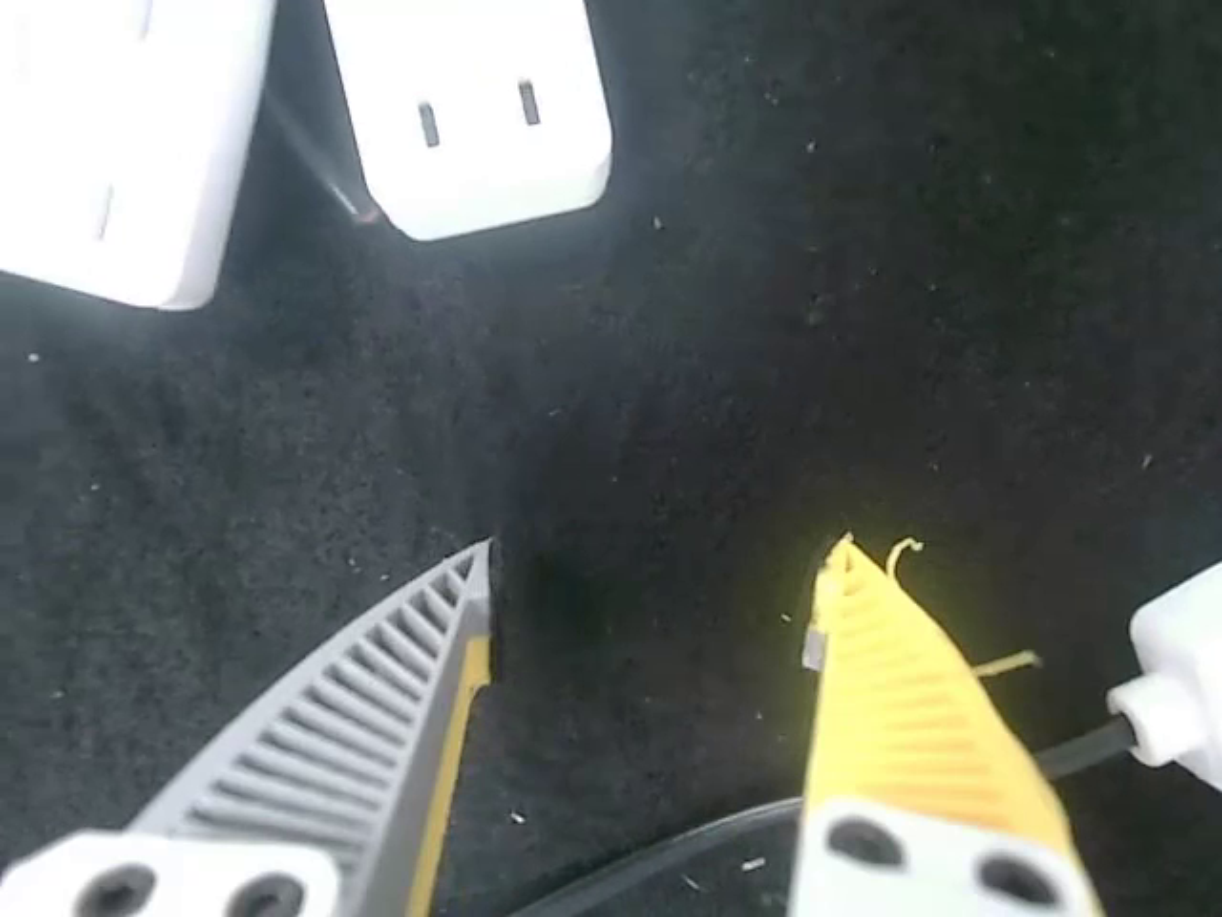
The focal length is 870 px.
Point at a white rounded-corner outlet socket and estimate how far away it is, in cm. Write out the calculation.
Pixel: (480, 106)
Endpoints: (354, 125), (600, 76)
Span in pixels = √((600 - 354)² + (125 - 76)²) = 251 px
Physical span ≈ 3.0 cm
Depth = focal length · physical span / span in pixels = 870 · 3.0 / 251 = 10.4 cm
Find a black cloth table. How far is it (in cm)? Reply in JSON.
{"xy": [802, 287], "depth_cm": 12.9}
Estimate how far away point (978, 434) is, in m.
0.132
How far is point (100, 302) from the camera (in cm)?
12.8
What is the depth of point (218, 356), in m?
0.129
